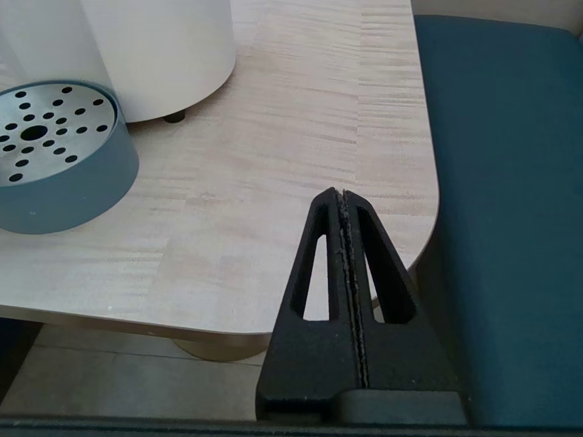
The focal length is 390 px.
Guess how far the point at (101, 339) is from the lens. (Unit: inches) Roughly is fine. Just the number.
41

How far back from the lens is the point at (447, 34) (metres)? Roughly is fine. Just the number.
1.07

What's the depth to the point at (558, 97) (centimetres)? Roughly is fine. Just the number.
88

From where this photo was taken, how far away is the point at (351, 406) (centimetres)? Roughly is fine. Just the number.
6

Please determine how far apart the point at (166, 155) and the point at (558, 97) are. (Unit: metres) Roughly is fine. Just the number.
0.93

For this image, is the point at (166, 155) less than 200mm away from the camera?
Nope

